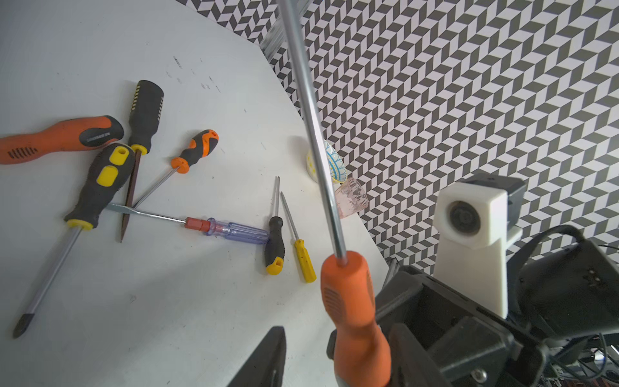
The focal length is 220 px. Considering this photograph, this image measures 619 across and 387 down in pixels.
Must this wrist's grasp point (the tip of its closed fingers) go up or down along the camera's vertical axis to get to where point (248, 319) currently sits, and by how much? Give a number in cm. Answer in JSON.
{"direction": "down", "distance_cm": 7.3}

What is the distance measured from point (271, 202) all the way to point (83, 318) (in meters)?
0.247

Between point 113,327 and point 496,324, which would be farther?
point 113,327

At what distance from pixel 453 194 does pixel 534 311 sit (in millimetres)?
126

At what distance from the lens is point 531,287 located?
0.564 ft

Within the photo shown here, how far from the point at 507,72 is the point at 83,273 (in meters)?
0.744

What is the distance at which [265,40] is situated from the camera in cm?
62.8

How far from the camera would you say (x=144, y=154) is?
0.237m

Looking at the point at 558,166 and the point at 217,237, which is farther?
the point at 558,166

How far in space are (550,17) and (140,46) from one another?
0.739m

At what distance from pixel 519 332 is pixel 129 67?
1.534 ft

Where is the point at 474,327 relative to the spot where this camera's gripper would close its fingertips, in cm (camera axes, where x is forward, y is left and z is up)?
(2.8, -8.4, -1.4)

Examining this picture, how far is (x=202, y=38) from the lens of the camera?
0.440m

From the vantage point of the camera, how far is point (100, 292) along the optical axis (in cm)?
17.2

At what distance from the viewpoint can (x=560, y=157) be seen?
475 mm

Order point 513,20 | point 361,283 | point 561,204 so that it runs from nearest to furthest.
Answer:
point 361,283, point 513,20, point 561,204

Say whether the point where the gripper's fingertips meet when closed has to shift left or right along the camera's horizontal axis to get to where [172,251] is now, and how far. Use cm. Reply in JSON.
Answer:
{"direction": "left", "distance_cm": 16.0}

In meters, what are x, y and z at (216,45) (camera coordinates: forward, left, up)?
(0.464, 0.236, 0.324)

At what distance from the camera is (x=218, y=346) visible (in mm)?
217

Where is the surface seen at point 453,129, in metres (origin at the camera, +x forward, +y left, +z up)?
(0.547, -0.320, 0.182)

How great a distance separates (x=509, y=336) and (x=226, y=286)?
0.254 metres

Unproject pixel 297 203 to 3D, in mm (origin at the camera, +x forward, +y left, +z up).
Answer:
(428, 57, 5)

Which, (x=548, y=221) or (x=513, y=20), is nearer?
(x=513, y=20)

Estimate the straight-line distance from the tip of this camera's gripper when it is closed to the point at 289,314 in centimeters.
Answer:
22.8

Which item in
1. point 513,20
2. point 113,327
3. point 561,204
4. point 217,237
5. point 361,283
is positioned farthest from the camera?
point 561,204

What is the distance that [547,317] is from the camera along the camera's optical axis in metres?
0.163

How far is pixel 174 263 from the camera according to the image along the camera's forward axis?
0.723 ft
